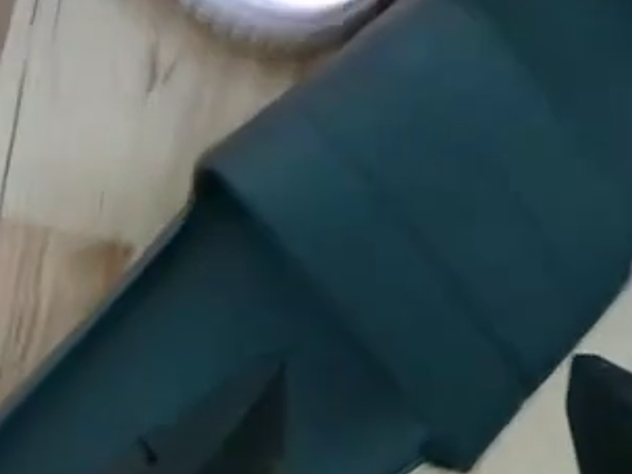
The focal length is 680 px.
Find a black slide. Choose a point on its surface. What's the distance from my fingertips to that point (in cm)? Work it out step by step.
Where the fingertips would meet: pixel (442, 389), depth ≈ 11.0 cm
Black slide: pixel (398, 252), depth ≈ 16.9 cm
Forward = object depth − fingertip depth = 16.9 − 11.0 = 5.9 cm
Right of the fingertips ≈ -0.6 cm
Down from the fingertips ≈ -2.4 cm
Distance = √(forward² + right² + down²) = √(5.9² + (-0.6)² + (-2.4)²) = 6.4 cm
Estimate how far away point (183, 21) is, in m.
0.204
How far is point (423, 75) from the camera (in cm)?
17.5
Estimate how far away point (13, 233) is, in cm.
19.0
